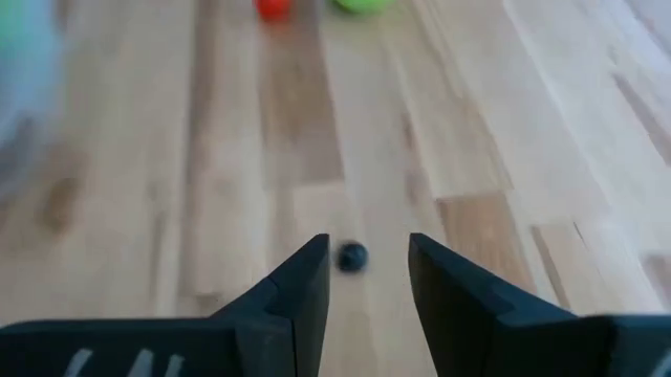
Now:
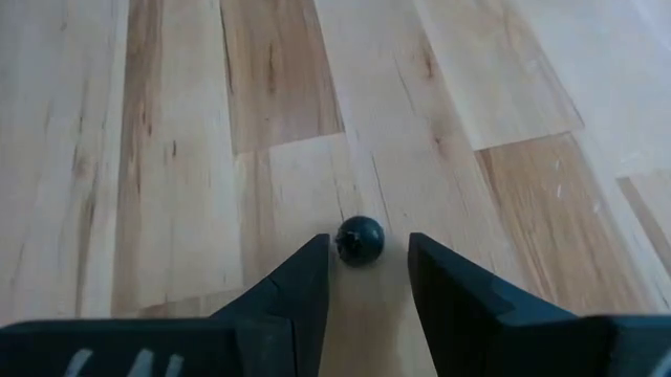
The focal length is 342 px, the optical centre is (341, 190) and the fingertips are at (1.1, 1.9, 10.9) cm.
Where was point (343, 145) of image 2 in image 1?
[343, 188]
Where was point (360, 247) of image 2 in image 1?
[351, 262]
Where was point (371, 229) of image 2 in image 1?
[360, 252]
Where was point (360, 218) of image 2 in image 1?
[353, 245]
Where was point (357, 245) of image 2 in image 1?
[350, 261]
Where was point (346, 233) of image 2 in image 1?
[342, 252]
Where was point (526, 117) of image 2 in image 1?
[473, 178]
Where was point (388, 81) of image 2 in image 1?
[378, 143]
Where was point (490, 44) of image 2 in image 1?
[452, 121]
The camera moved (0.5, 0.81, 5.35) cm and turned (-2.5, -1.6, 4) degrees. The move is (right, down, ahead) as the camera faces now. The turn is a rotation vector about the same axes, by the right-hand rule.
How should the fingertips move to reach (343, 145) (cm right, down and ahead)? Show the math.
Same point in image 1: (343, 188)
Lens distortion: small
Corrected for the turn = (343, 188) rotated by (2.5, 1.6, -4) degrees = (352, 173)
Parallax in y = 173 - 145 = 28 px
Pixels from centre = 173 - 190 = -17 px
Depth = (focal length * move down - pixels from centre * move ahead) / parallax = (342 * 0.81 - (-17) * 5.35) / 28 = (277.02 - (-90.95)) / 28 = 367.97 / 28 = 13.1 cm
Right of the camera = (x - centre x) * depth / focal length = (343 - 341) * 13.1 / 342 = 0.1 cm
Down from the camera = (y - centre y) * depth / focal length = (145 - 190) * 13.1 / 342 = -1.7 cm
From the fingertips = (right, down, depth) - fingertips = (0.1, -1.7, 13.1) - (1.1, 1.9, 10.9) = (-1.0, -3.6, 2.2) cm
Would closing now pinch that exact spot? no
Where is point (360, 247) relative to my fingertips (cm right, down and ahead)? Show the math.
Same point in image 1: (351, 262)
Lens distortion: small
Corrected for the turn = (351, 262) rotated by (2.5, 1.6, -4) degrees = (365, 245)
Parallax in x = 365 - 360 = 5 px, too small to triangulate
Depth by eye ~ 10.6 cm
Right of the camera = (x - centre x) * depth / focal length = (360 - 341) * 10.6 / 342 = 0.6 cm
Down from the camera = (y - centre y) * depth / focal length = (247 - 190) * 10.6 / 342 = 1.8 cm
From the fingertips = (right, down, depth) - fingertips = (0.6, 1.8, 10.6) - (1.1, 1.9, 10.9) = (-0.5, -0.1, -0.3) cm
Would closing now pinch that exact spot? yes
